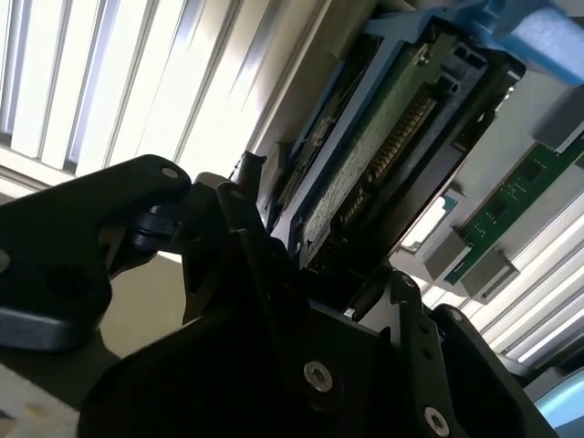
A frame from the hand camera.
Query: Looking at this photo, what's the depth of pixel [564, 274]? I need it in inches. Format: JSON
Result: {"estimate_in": 11.2}
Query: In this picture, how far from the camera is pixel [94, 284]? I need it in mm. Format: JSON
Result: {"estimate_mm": 65}
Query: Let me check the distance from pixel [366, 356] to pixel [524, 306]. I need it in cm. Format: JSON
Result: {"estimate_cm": 28.7}
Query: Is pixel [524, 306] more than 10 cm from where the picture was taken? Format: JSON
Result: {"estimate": true}
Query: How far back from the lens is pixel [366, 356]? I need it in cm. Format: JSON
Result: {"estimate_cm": 8.6}
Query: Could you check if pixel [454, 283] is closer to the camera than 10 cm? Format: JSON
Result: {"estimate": false}
